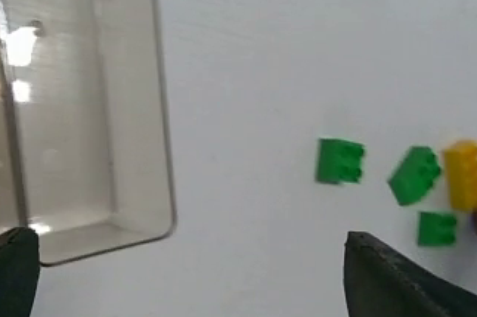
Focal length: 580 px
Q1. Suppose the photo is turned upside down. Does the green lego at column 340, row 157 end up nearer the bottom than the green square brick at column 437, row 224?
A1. Yes.

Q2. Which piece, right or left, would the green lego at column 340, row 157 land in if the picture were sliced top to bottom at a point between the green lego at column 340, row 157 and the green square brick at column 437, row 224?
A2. Left.

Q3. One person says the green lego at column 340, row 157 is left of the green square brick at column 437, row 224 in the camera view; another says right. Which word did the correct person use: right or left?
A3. Left.

